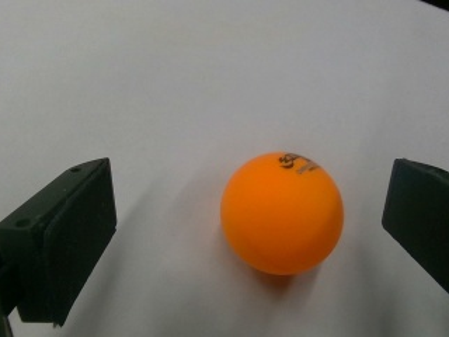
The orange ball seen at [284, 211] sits 8.7cm from the camera.
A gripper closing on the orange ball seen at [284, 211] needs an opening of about 3.8cm.
